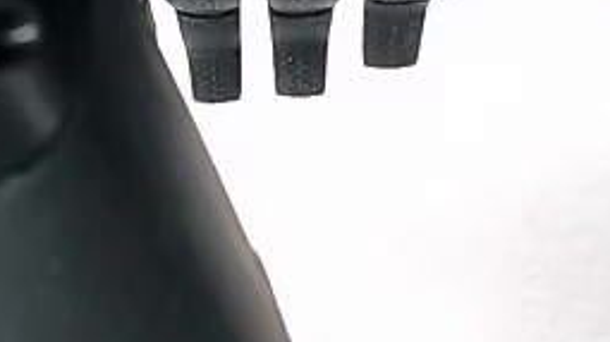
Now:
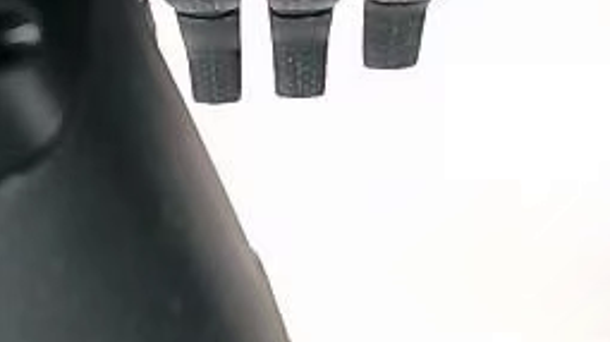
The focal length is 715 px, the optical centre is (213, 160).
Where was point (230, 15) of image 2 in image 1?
on the gripper
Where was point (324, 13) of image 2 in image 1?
on the gripper
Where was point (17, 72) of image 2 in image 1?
on the gripper
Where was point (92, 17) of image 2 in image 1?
on the gripper
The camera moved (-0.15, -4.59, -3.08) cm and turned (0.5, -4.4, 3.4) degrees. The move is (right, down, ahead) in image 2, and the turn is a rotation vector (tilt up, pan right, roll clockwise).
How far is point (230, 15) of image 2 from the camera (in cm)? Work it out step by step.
Same point in image 1: it moves with the camera, so can't triangulate
Estimated depth ~ 14.1 cm
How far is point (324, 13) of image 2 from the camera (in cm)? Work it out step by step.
Same point in image 1: it moves with the camera, so can't triangulate
Estimated depth ~ 14.1 cm
